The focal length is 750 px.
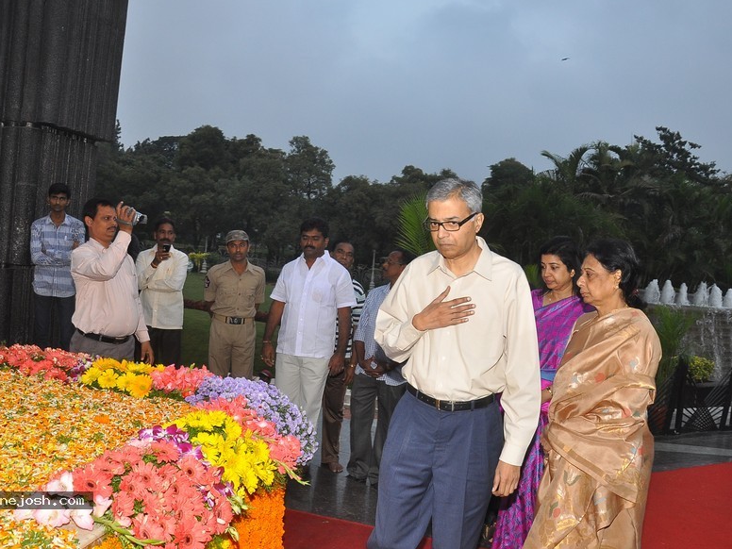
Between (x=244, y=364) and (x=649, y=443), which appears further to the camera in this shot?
(x=244, y=364)

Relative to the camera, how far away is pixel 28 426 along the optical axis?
2755 mm

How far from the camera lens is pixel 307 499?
190 inches

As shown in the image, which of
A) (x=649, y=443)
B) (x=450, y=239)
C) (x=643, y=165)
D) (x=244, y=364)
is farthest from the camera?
(x=643, y=165)

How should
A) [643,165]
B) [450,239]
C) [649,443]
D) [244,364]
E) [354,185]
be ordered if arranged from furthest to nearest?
1. [643,165]
2. [354,185]
3. [244,364]
4. [649,443]
5. [450,239]

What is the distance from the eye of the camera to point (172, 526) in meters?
2.12

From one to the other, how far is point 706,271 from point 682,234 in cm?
143

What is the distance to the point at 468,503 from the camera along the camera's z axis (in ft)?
9.38

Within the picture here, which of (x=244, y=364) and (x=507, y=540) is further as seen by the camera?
(x=244, y=364)

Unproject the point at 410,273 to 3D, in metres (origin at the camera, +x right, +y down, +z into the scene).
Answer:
(0.19, -0.01, 3.12)

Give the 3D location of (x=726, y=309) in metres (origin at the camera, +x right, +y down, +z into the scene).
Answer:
(7.30, 0.72, 15.02)

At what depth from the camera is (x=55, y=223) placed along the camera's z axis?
19.2 ft

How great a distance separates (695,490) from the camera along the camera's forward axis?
585 centimetres

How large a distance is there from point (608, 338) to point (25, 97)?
16.2 feet

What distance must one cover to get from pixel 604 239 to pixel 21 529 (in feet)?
9.04

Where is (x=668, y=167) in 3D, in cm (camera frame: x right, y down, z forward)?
(1630, -577, 4014)

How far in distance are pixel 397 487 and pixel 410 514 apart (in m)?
0.13

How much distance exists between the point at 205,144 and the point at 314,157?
3.41 metres

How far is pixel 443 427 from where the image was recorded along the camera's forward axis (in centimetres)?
288

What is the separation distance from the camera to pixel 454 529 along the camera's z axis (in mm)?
2845

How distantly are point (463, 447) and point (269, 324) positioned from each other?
9.97ft

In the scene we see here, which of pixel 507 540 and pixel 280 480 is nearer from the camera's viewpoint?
pixel 280 480

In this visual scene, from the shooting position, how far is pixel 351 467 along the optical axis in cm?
534
